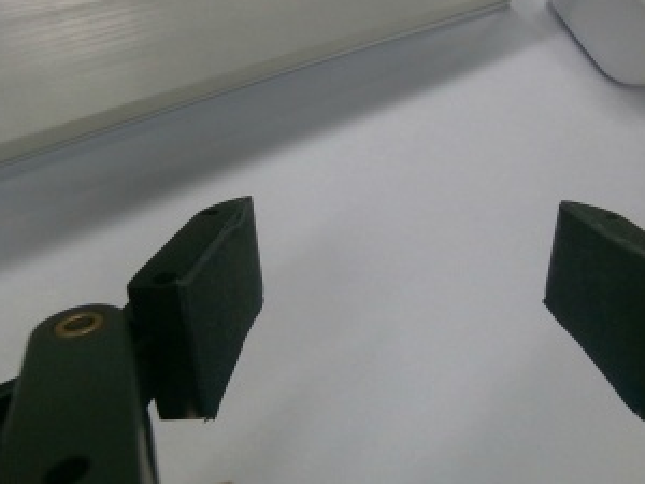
how far is point column 224, row 171 from point column 136, row 254 in real life
A rough figure will do. Write numbers in words.

fifty-six millimetres

Quick one: depth of point column 99, row 160? A rough figure will do. Write numbers in words.

two hundred seventeen millimetres

Judging by depth only, is point column 332, row 349 nearer to the viewer than point column 224, row 171?

yes

Can you tell me whether point column 136, row 254 or point column 164, row 134 is closer to the camera?

point column 136, row 254

Where along the depth axis is point column 370, row 328, counting from the camera? A rough figure will do. Write numbers in words.

one hundred ninety-nine millimetres

How far would I have to move to get from point column 370, row 328 to point column 164, row 134 in a straight line? A rough figure will do. Write numbers in words.

one hundred thirty-three millimetres

what is distance of point column 291, row 188 to the camera
A rough figure will do. Write numbers in words.

two hundred twenty-nine millimetres

